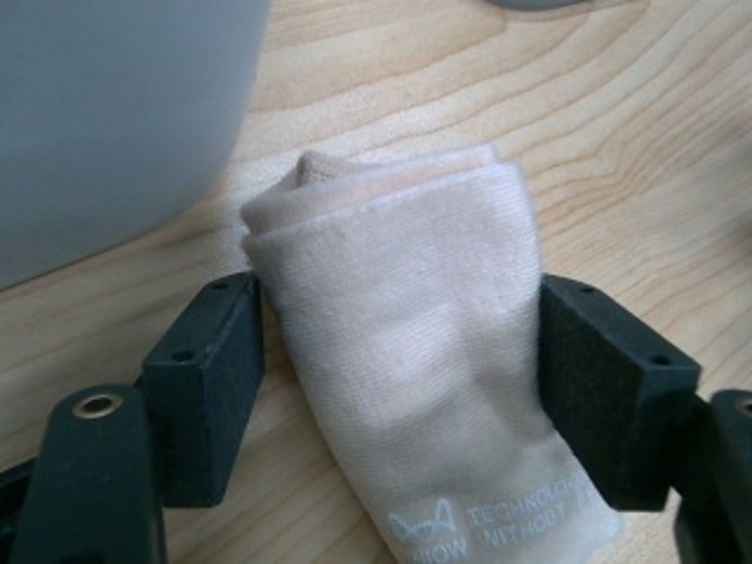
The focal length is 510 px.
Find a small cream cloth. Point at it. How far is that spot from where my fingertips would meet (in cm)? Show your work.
Where the fingertips would meet: pixel (391, 316), depth ~ 11.4 cm
Small cream cloth: pixel (391, 247), depth ~ 7.7 cm
Ahead = object depth - fingertip depth = 7.7 - 11.4 = -3.7 cm
Right of the fingertips ~ -0.3 cm
Down from the fingertips ~ -1.3 cm
Total distance = sqrt(ahead**2 + right**2 + down**2) = sqrt((-3.7)**2 + (-0.3)**2 + (-1.3)**2) = 3.9 cm
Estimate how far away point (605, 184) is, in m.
0.163
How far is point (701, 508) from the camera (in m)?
0.060
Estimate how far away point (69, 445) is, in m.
0.057
